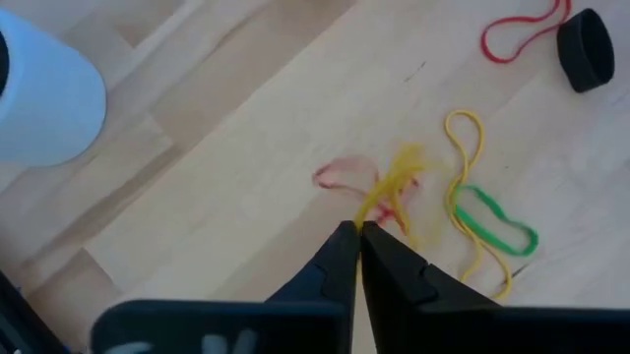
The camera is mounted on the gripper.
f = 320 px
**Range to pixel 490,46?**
Roughly 0.250 m.

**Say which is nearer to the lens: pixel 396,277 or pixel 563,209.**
Pixel 396,277.

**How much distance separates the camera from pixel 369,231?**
Roughly 0.096 m.

